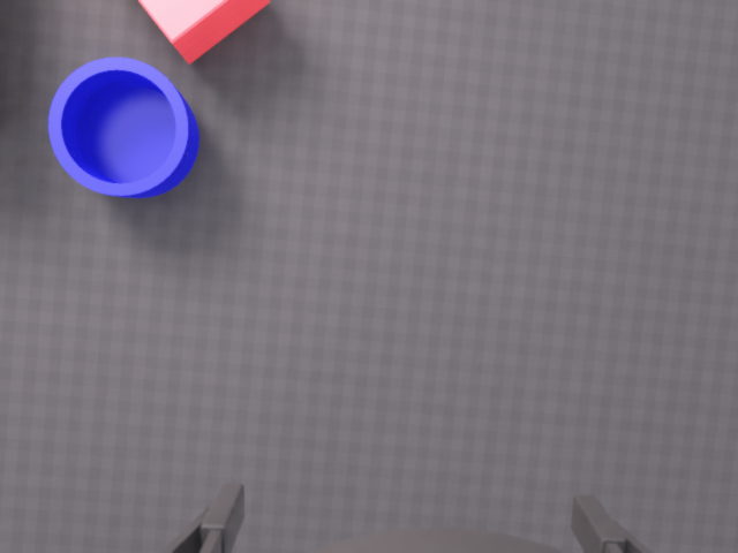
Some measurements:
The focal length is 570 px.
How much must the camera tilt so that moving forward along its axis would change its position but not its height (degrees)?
86 degrees
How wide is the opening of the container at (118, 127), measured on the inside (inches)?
1.8in
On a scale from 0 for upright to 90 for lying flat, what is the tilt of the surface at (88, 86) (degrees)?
2 degrees
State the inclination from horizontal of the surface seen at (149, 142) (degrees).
0 degrees
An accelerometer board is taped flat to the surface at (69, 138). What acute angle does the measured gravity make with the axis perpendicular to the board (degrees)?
88 degrees
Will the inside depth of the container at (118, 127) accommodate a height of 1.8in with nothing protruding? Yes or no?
No
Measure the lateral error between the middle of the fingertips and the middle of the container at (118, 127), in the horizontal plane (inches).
6.4in
